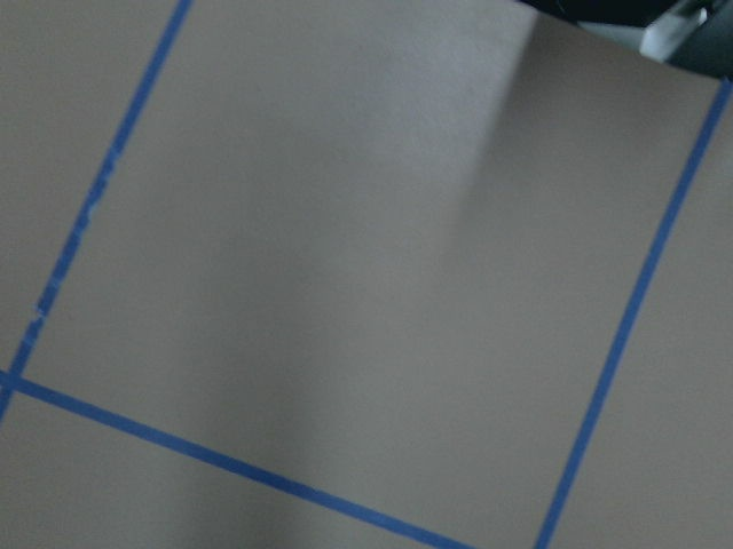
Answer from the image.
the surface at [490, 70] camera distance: 40 centimeters
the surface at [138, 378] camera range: 38 centimeters
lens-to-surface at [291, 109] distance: 39 centimeters
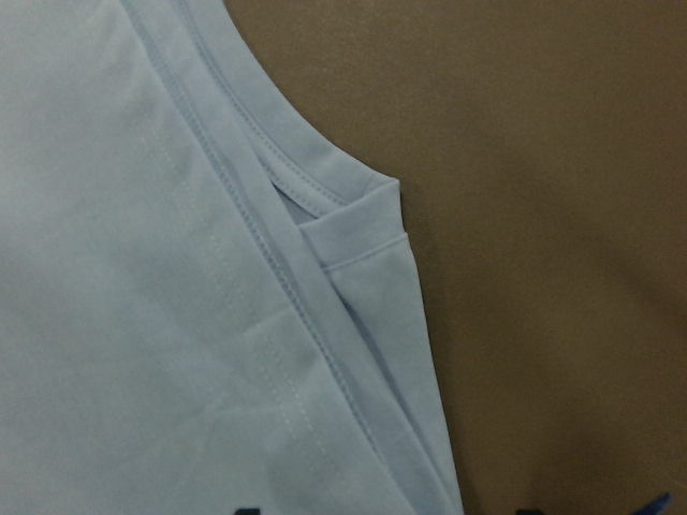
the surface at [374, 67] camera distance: 18 centimeters
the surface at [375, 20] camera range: 18 centimeters
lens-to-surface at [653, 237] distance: 15 centimeters
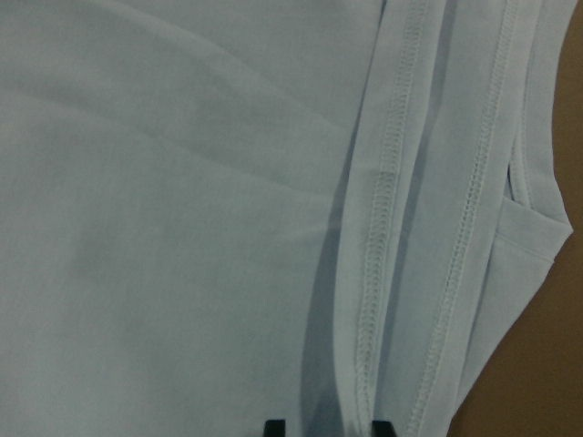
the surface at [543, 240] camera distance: 19 centimeters
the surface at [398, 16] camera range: 21 centimeters
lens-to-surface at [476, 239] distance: 19 centimeters
